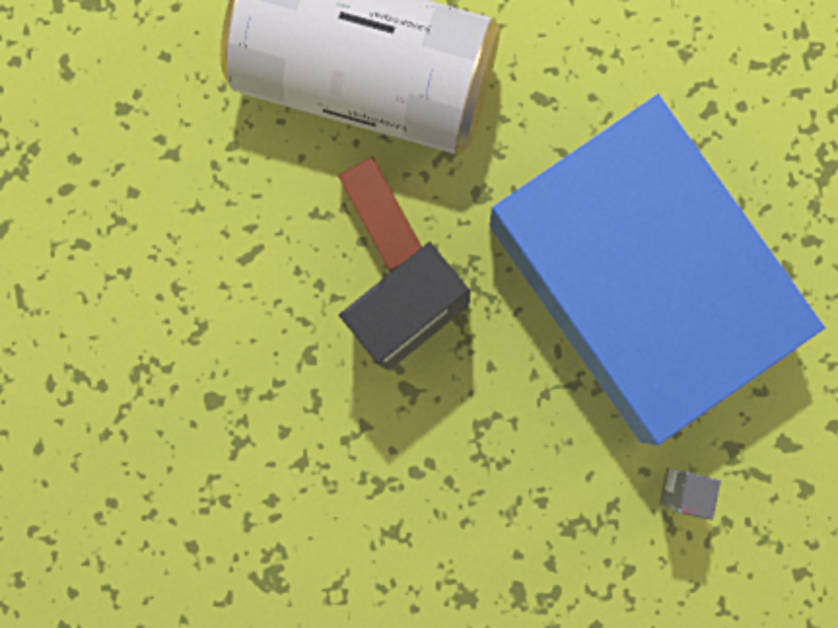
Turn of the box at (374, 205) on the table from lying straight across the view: 62°
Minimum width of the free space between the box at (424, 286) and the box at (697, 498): 13 centimetres
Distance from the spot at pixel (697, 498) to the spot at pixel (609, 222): 13 centimetres
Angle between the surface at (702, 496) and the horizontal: 0°
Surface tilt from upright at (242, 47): 54°
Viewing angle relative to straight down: 6°
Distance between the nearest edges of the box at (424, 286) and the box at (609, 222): 3 centimetres
